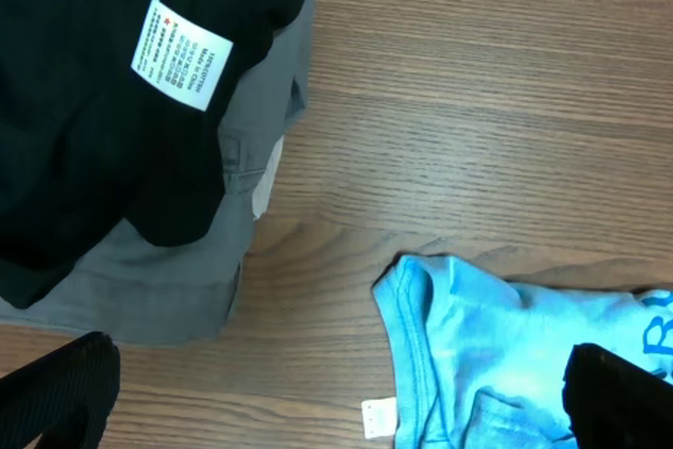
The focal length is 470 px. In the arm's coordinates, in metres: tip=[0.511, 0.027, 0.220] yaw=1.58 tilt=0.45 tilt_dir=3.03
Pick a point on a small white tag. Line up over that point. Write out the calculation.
Small white tag: at (180, 55)
Where the gripper would land: (324, 239)
Gap right in the picture ≈ -0.050 m
Gap up in the picture ≈ 0.078 m
Picture right, in the arm's axes = (cos(yaw), sin(yaw)) = (cos(1.58), sin(1.58)) = (-0.009, 1.000)
Picture up, in the arm's axes = (-sin(yaw), cos(yaw)) = (-1.000, -0.009)
Move = gap right × picture right + gap up × picture up = -0.050 × (-0.009, 1.000) + 0.078 × (-1.000, -0.009) = (-0.078, -0.051) m
Goal = tip + move = (0.511, 0.027) + (-0.078, -0.051) = (0.433, -0.024) m
Distance to move = √((-0.078)² + (-0.051)²) = 0.093 m
Lined up to begin with (within 0.02 m)? 0.093 ≥ 0.02, so no
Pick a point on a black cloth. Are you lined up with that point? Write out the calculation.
Black cloth: at (39, 147)
Where the gripper would land: (324, 239)
Gap right in the picture ≈ -0.107 m
Gap up in the picture ≈ 0.050 m
Picture right, in the arm's axes = (cos(yaw), sin(yaw)) = (cos(1.58), sin(1.58)) = (-0.009, 1.000)
Picture up, in the arm's axes = (-sin(yaw), cos(yaw)) = (-1.000, -0.009)
Move = gap right × picture right + gap up × picture up = -0.107 × (-0.009, 1.000) + 0.050 × (-1.000, -0.009) = (-0.049, -0.107) m
Goal = tip + move = (0.511, 0.027) + (-0.049, -0.107) = (0.462, -0.080) m
Distance to move = √((-0.049)² + (-0.107)²) = 0.118 m
Lined up (within 0.02 m)? 0.118 ≥ 0.02, so no
